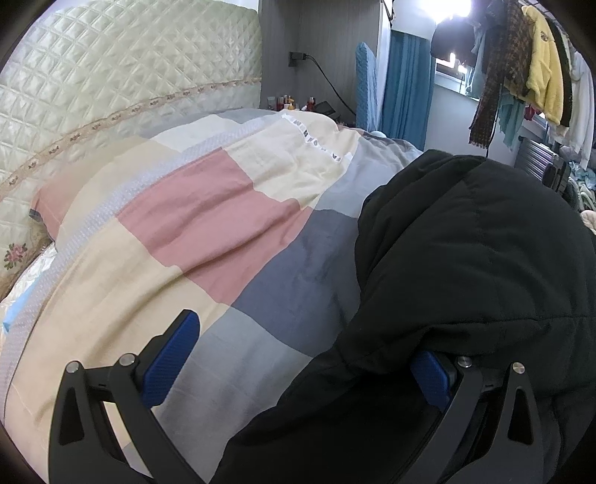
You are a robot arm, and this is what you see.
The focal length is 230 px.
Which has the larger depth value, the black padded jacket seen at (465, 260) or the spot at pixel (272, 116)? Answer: The spot at pixel (272, 116)
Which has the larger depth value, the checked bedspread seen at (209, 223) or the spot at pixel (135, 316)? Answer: The checked bedspread seen at (209, 223)
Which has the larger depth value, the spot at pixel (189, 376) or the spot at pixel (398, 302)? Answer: The spot at pixel (189, 376)
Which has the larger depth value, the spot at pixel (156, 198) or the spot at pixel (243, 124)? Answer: The spot at pixel (243, 124)
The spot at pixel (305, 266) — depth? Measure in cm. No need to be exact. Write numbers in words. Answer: Twenty-three centimetres
